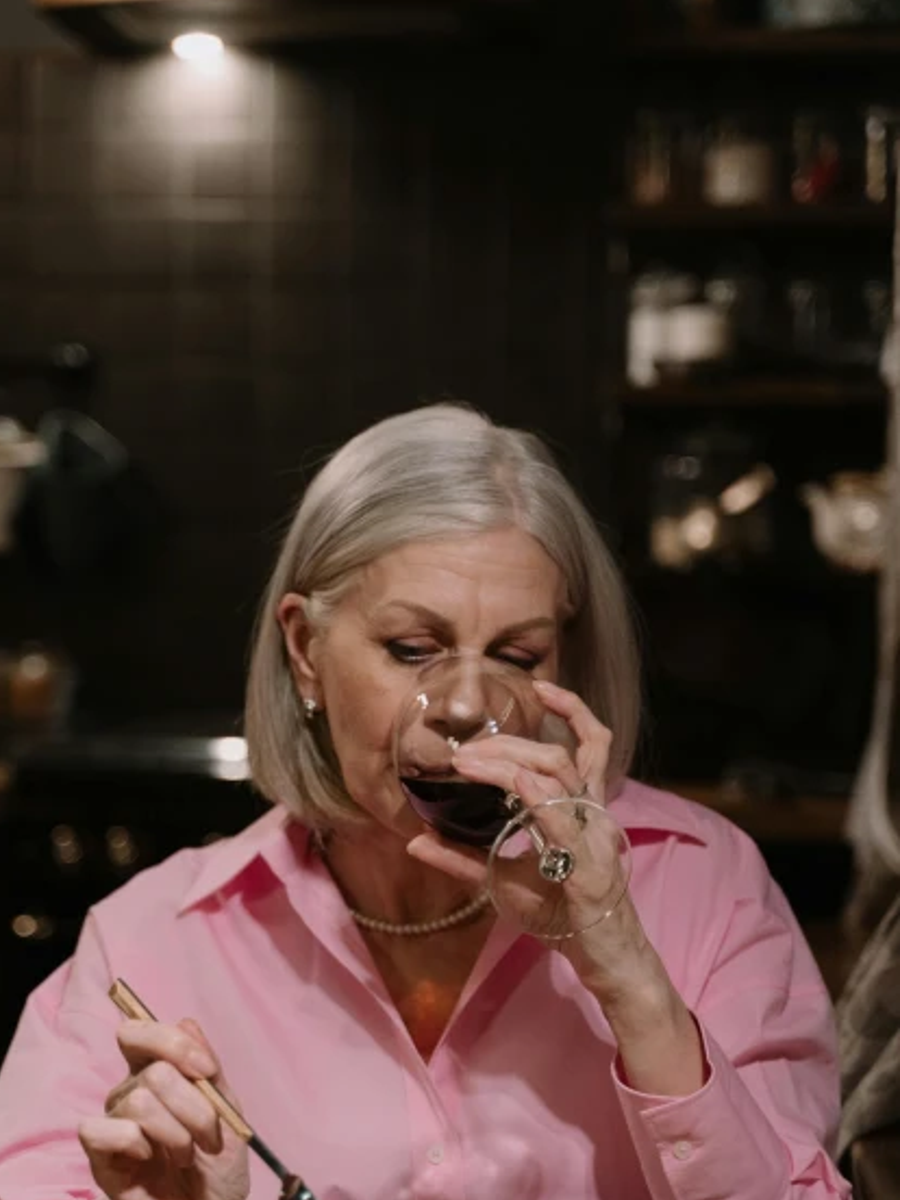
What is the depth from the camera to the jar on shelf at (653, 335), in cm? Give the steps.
Edges: (680, 272), (630, 385)
Physical span across the line of sight ≈ 22.6 cm
Span in the image = √((680 − 630)² + (385 − 272)²) = 124 px
Focal length ≈ 2480 px
Distance from the camera = focal length × physical span / span in the image = 2480 × 22.6 / 124 = 452.0 cm
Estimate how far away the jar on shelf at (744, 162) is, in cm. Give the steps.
Edges: (739, 116), (739, 208)
Physical span across the line of sight ≈ 16.8 cm
Span in the image = 208 − 116 = 92 px
Distance from the camera = focal length × physical span / span in the image = 2480 × 16.8 / 92 = 452.9 cm
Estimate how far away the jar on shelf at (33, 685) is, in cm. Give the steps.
Edges: (33, 646), (33, 724)
Physical span across the line of sight ≈ 14.8 cm
Span in the image = 724 − 646 = 78 px
Distance from the camera = focal length × physical span / span in the image = 2480 × 14.8 / 78 = 470.6 cm
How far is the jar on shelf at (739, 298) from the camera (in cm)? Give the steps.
Edges: (737, 260), (737, 347)
Physical span across the line of sight ≈ 15.9 cm
Span in the image = 347 − 260 = 87 px
Distance from the camera = focal length × physical span / span in the image = 2480 × 15.9 / 87 = 453.2 cm
